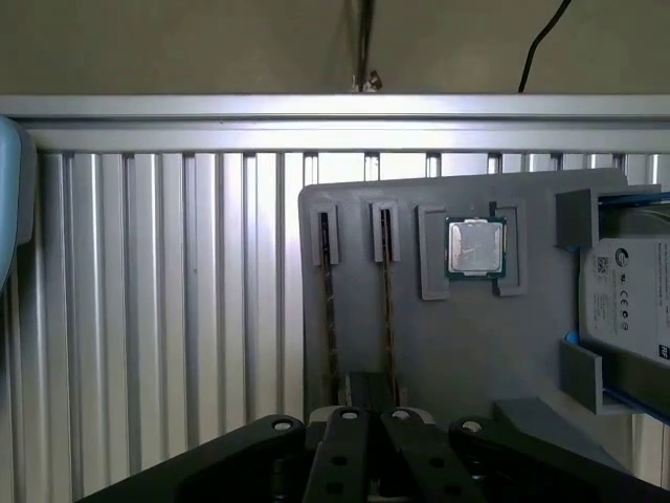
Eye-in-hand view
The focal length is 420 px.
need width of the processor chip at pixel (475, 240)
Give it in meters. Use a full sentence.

To grasp the processor chip at pixel (475, 240), the gripper must open about 0.035 meters.

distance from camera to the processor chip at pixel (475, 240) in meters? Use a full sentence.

The distance between the lens and the processor chip at pixel (475, 240) is 0.247 meters.

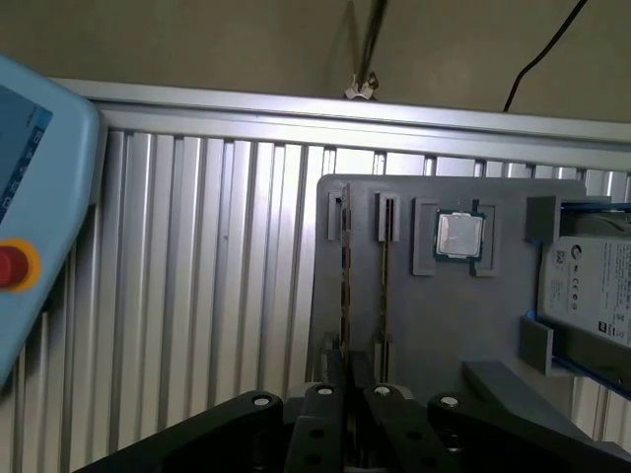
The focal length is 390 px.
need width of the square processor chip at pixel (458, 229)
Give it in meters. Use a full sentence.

To grasp the square processor chip at pixel (458, 229), the gripper must open about 0.035 meters.

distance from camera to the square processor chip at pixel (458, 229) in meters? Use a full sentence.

The distance between the lens and the square processor chip at pixel (458, 229) is 0.287 meters.

